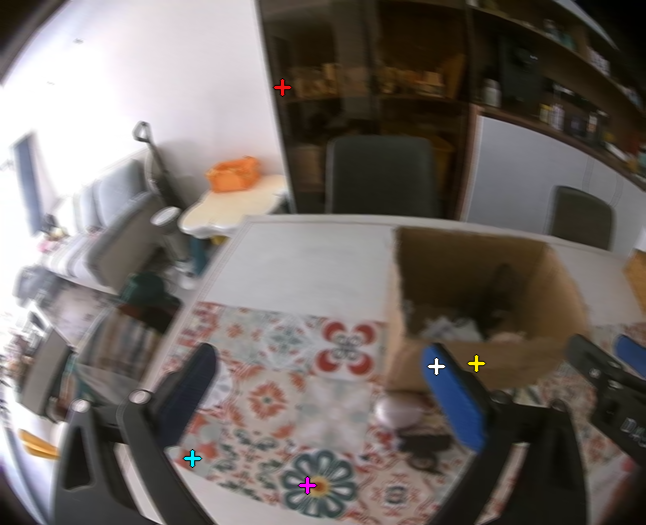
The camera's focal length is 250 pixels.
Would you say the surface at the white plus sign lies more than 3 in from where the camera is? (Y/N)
Y.
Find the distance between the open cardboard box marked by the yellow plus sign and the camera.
~7.5 in.
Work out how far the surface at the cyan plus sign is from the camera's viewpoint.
~9.2 in.
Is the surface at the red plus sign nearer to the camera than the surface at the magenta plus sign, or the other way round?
The surface at the magenta plus sign.
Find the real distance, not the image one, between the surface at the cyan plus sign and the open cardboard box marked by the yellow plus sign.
~14.4 in.
